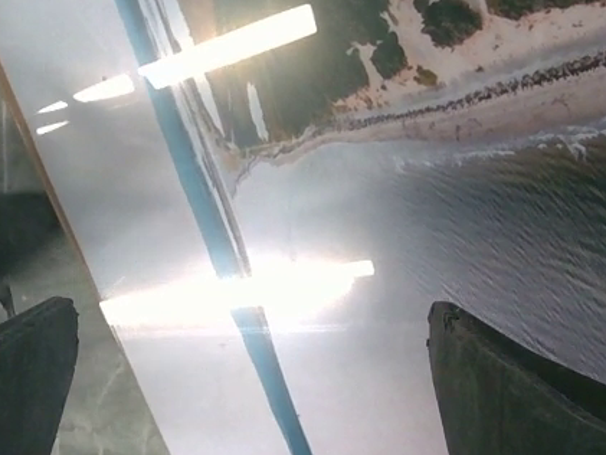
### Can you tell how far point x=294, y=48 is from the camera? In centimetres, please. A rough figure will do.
That's 20 cm.

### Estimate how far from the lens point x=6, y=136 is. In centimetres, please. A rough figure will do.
That's 24 cm.

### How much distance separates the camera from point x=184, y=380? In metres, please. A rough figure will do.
0.25 m.

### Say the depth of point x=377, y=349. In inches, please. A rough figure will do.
Its depth is about 9 in.

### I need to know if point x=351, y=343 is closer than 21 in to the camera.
Yes.

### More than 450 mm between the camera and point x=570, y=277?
No.

